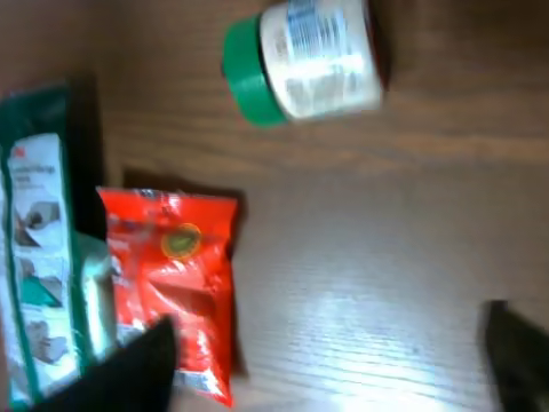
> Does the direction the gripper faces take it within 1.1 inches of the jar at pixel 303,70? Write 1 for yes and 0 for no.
0
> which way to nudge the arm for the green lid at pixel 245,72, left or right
left
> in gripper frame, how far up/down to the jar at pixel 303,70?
up 2.1 inches
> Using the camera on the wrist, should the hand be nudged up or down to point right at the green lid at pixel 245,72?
up
